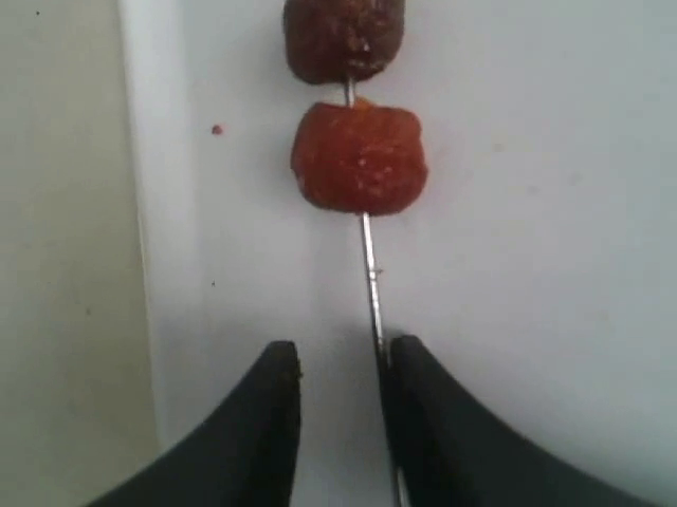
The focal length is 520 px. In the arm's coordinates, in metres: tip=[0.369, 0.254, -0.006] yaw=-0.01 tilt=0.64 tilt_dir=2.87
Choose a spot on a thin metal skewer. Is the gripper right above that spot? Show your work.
Thin metal skewer: at (372, 271)
Going straight down, the gripper lands at: (372, 359)
Error right in the image ~ 0.000 m
Error up in the image ~ 0.023 m
Image right, in the arm's axes = (cos(yaw), sin(yaw)) = (cos(-0.01), sin(-0.01)) = (1.000, -0.010)
Image up, in the arm's axes = (-sin(yaw), cos(yaw)) = (0.010, 1.000)
Move = error right * image right + error up * image up = 0.000 * (1.000, -0.010) + 0.023 * (0.010, 1.000) = (0.000, 0.023) m
Goal = tip + move = (0.369, 0.254) + (0.000, 0.023) = (0.369, 0.277) m
Length of the move = sqrt(0.000**2 + 0.023**2) = 0.023 m
Lined up (within 0.02 m)? 0.023 >= 0.02, so no
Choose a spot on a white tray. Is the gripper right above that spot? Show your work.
White tray: at (530, 268)
Going straight down, the gripper lands at: (372, 359)
Error right in the image ~ 0.035 m
Error up in the image ~ 0.029 m
Image right, in the arm's axes = (cos(yaw), sin(yaw)) = (cos(-0.01), sin(-0.01)) = (1.000, -0.010)
Image up, in the arm's axes = (-sin(yaw), cos(yaw)) = (0.010, 1.000)
Move = error right * image right + error up * image up = 0.035 * (1.000, -0.010) + 0.029 * (0.010, 1.000) = (0.035, 0.029) m
Goal = tip + move = (0.369, 0.254) + (0.035, 0.029) = (0.404, 0.283) m
Length of the move = sqrt(0.035**2 + 0.029**2) = 0.045 m
Lined up (within 0.02 m)? 0.045 >= 0.02, so no
